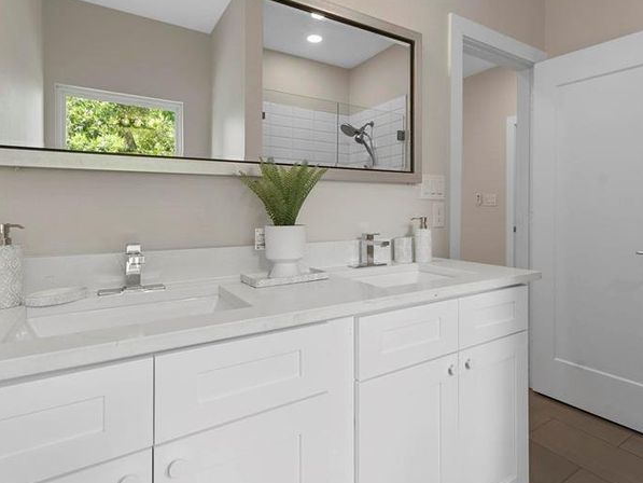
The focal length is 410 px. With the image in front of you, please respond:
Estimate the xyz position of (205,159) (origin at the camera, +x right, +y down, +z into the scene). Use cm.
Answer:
(-36, -26, 128)

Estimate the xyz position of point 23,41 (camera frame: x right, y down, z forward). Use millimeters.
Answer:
(-762, -517, 1055)

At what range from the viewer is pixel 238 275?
136cm

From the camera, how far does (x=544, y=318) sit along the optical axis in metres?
2.36

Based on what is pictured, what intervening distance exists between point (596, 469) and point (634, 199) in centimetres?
124

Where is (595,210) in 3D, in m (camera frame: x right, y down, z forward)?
(1.46, -0.17, 2.07)

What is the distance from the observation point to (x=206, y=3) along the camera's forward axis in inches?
49.5

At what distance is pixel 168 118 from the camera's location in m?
1.22

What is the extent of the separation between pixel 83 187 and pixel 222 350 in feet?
2.20

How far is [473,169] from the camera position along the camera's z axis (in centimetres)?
433

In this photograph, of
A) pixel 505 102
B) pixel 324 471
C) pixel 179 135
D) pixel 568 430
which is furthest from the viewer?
pixel 505 102

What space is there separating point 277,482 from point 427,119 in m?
1.52

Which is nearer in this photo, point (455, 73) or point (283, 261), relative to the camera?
point (283, 261)

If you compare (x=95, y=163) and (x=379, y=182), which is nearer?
(x=95, y=163)

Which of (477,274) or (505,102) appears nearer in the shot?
(477,274)

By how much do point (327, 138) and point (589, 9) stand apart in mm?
1847

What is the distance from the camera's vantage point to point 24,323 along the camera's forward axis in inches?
36.3

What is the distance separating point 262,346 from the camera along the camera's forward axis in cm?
89

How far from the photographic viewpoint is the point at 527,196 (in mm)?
2424

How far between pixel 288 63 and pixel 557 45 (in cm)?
185

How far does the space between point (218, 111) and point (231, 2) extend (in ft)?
1.22

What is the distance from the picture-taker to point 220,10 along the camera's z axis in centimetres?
128

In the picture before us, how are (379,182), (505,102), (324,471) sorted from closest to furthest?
(324,471)
(379,182)
(505,102)
